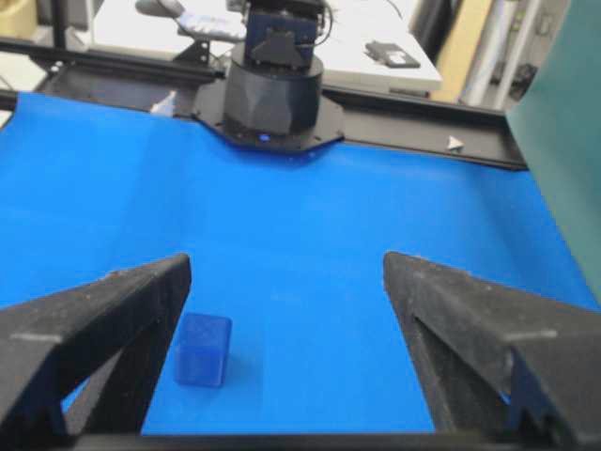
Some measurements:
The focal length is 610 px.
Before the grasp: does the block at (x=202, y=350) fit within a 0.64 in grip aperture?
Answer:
no
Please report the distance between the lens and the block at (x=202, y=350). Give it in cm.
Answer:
43.9 cm
